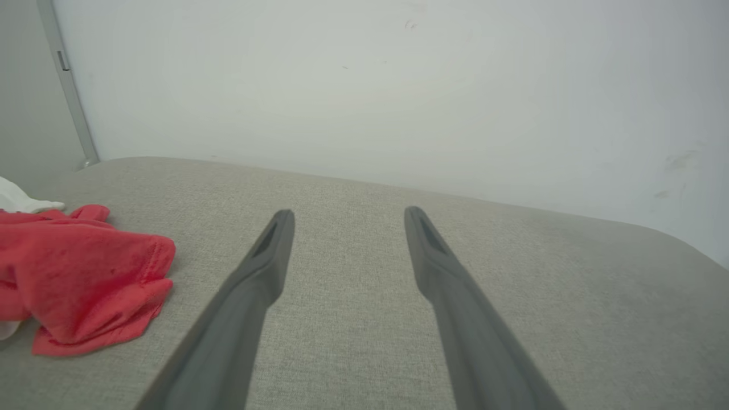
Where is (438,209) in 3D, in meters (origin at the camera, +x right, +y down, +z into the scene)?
(0.114, 0.023, 0.430)

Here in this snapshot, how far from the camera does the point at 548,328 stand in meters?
0.26

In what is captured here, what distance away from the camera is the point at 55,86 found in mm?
504

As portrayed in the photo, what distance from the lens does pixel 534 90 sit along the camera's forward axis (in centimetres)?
56.7

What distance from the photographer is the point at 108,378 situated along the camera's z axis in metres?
0.17

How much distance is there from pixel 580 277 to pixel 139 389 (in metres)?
0.45

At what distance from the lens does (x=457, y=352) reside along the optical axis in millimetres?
61

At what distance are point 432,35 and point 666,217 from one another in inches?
32.14

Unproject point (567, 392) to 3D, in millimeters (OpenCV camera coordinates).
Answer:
(162, 158, 213)

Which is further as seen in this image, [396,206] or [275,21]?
[275,21]

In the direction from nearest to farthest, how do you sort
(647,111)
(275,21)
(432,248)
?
1. (432,248)
2. (275,21)
3. (647,111)

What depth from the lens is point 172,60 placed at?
1.746 ft

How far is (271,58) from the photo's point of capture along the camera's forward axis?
53.4 cm

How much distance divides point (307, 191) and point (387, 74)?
11.71 inches

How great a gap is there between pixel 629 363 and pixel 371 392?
246 millimetres

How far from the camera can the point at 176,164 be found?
446mm

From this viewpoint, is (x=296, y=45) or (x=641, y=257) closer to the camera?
(x=641, y=257)

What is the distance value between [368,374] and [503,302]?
15.9 centimetres

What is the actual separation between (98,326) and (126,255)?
0.05 meters

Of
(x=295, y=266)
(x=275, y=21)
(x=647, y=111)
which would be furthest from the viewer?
(x=647, y=111)

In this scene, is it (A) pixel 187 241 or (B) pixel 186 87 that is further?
(B) pixel 186 87

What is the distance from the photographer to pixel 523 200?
693 mm

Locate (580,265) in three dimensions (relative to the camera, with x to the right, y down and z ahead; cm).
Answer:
(28.5, 9.3, 35.9)
